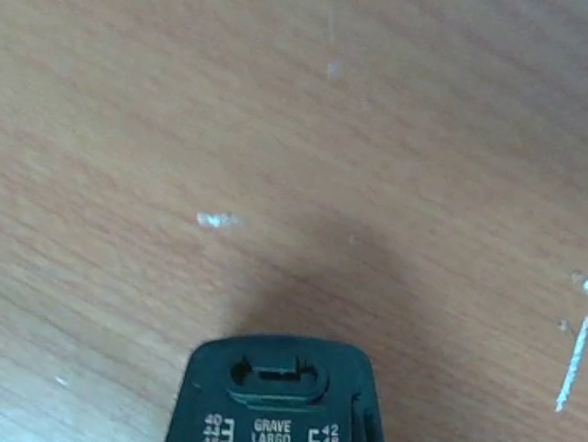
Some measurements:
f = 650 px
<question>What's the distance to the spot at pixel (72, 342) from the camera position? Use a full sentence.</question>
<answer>From where the picture was taken, the spot at pixel (72, 342) is about 16.4 cm away.</answer>
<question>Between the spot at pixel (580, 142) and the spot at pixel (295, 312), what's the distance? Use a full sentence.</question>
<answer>From the spot at pixel (580, 142) to the spot at pixel (295, 312) it is 7.7 cm.</answer>
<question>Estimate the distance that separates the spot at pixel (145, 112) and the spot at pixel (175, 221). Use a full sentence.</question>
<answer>The spot at pixel (175, 221) lies at a distance from the spot at pixel (145, 112) of about 2.7 cm.</answer>
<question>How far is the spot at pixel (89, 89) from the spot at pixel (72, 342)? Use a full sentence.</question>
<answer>Taking depth into account, the spot at pixel (89, 89) and the spot at pixel (72, 342) are 6.3 cm apart.</answer>
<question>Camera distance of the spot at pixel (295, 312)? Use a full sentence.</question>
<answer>The depth at the spot at pixel (295, 312) is 15.8 cm.</answer>
